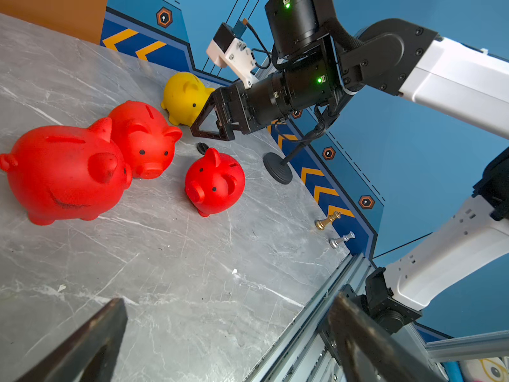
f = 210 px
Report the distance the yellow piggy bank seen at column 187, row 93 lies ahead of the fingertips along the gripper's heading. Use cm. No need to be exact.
about 44 centimeters

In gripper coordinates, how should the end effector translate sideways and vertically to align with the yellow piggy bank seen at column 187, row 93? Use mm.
93 millimeters to the left, 50 millimeters up

